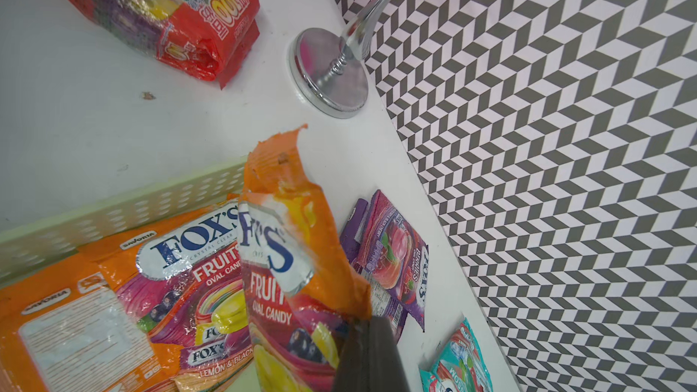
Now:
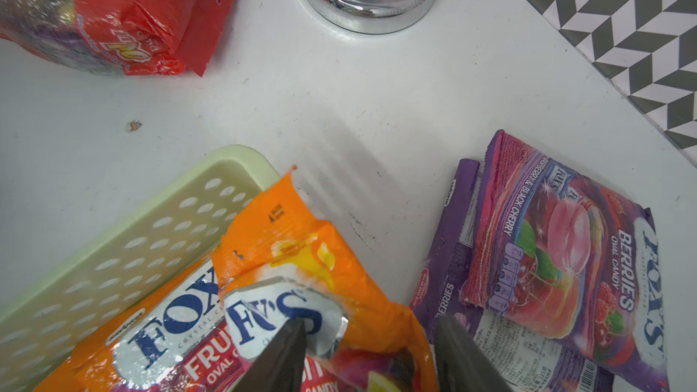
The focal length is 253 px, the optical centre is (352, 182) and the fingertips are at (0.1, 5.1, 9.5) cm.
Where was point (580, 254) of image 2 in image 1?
[402, 252]
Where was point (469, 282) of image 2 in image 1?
[359, 255]
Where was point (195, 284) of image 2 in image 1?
[206, 221]
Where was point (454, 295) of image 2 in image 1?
[351, 261]
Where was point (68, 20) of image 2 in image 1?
[152, 17]
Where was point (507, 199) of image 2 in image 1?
[379, 221]
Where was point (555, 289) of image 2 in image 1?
[392, 264]
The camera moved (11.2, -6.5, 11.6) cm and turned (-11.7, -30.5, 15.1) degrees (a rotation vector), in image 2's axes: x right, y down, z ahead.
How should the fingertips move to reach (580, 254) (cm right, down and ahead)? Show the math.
Match in image 1: (402, 252)
Lens distortion: small
With the camera's turn undone = (402, 252) rotated by (11.7, 30.5, -15.1) degrees = (587, 170)
Parallax in y = 170 − 254 = -84 px
Pixels from centre = 170 − 182 = -12 px
Depth = (focal length × move down − pixels from centre × move ahead) / parallax = (253 × (-6.5) − (-12) × 11.6) / (-84) = (-1644.5 − (-139.2)) / (-84) = -1505.3 / (-84) = 17.9 cm
Right of the camera ≈ 16.1 cm
Down from the camera ≈ 4.7 cm
Offset = (right, down, depth) − fingertips = (16.1, 4.7, 17.9) − (0.1, 5.1, 9.5) = (16.0, -0.4, 8.4) cm
Between the fingers? no
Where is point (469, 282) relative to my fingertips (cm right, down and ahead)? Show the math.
Match in image 1: (359, 255)
Lens distortion: small
With the camera's turn undone = (359, 255) rotated by (11.7, 30.5, -15.1) degrees = (522, 185)
Parallax in y = 185 − 282 = -97 px
Pixels from centre = 185 − 182 = 3 px
Depth = (focal length × move down − pixels from centre × move ahead) / parallax = (253 × (-6.5) − 3 × 11.6) / (-97) = (-1644.5 − 34.8) / (-97) = -1679.3 / (-97) = 17.3 cm
Right of the camera ≈ 7.9 cm
Down from the camera ≈ 6.3 cm
Offset = (right, down, depth) − fingertips = (7.9, 6.3, 17.3) − (0.1, 5.1, 9.5) = (7.8, 1.2, 7.8) cm
Between the fingers? no
